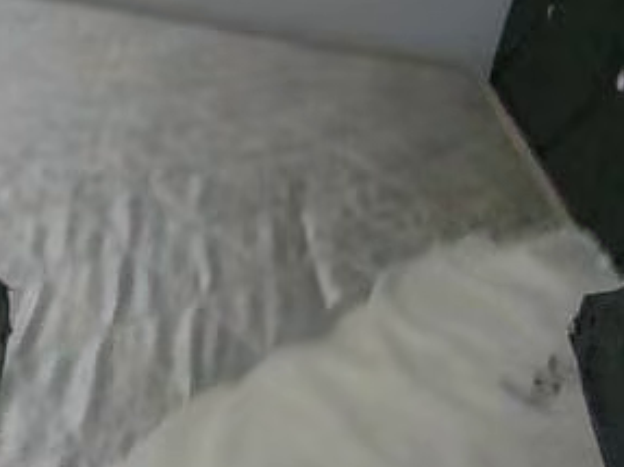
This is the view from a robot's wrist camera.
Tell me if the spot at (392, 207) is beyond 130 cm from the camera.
no
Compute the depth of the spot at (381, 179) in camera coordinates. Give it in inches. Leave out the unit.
42.5
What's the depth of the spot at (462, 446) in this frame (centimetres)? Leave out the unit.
46.1
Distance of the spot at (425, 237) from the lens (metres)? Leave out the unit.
0.984
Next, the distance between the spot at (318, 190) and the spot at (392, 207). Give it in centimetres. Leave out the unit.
8.6
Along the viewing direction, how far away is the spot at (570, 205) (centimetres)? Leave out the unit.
109.3
